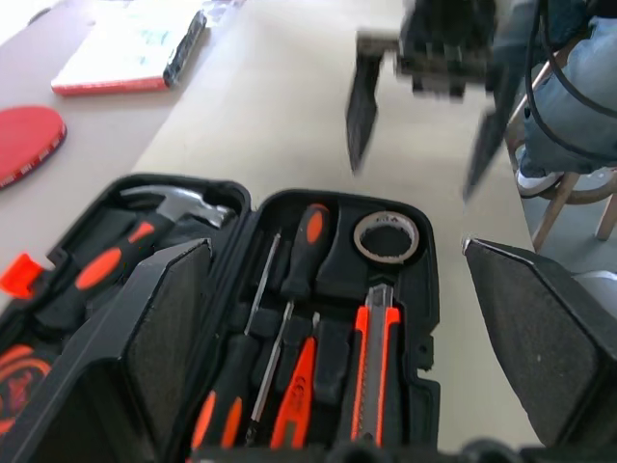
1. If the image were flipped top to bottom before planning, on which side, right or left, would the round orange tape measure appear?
Left.
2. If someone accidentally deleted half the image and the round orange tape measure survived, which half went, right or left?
Right.
